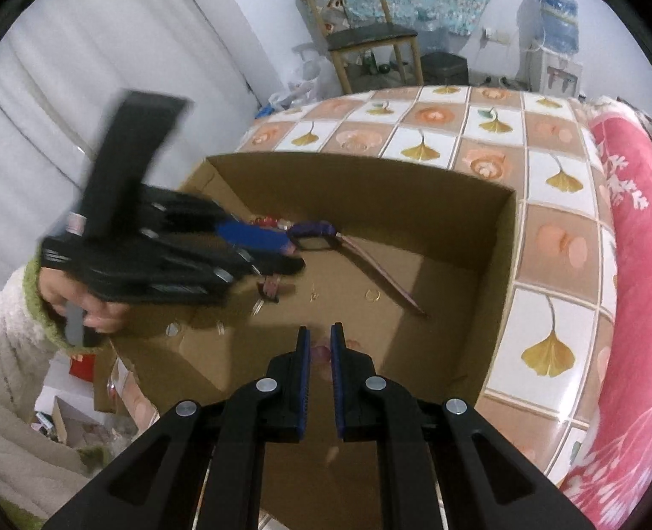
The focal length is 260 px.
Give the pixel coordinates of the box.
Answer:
[496, 287]

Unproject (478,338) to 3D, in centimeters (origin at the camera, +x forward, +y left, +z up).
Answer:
(12.7, -8.7, -4.1)

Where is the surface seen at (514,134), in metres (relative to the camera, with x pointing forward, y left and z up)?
(0.254, -0.255, 0.177)

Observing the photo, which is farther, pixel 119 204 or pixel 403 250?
pixel 403 250

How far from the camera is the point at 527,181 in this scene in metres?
0.219

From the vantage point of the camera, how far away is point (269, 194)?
0.268 metres

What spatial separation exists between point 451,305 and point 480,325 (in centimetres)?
7.1

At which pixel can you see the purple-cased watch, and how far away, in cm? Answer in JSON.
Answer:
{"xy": [315, 236], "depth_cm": 24.1}

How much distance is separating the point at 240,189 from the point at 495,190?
0.255 m

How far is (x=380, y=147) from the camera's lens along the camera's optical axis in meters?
0.324

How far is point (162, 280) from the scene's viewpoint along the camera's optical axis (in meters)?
0.105

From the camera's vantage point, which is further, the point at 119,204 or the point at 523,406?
the point at 523,406

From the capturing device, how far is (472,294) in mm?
199

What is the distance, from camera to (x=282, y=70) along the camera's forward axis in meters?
1.189

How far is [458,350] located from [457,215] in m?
0.105

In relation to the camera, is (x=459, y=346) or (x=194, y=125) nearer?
(x=459, y=346)

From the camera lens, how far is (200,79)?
1.018 meters

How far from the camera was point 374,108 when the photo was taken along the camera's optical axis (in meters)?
0.384

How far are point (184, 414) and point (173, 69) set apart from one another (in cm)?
147.5
